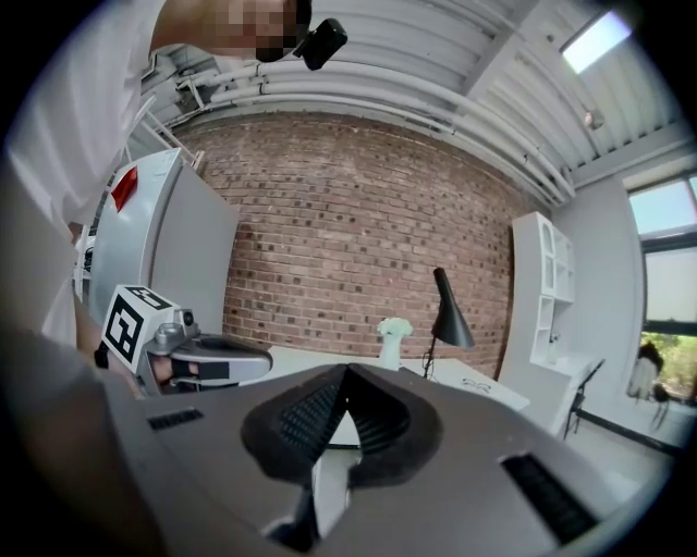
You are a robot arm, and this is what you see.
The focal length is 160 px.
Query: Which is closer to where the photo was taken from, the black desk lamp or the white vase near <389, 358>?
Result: the black desk lamp
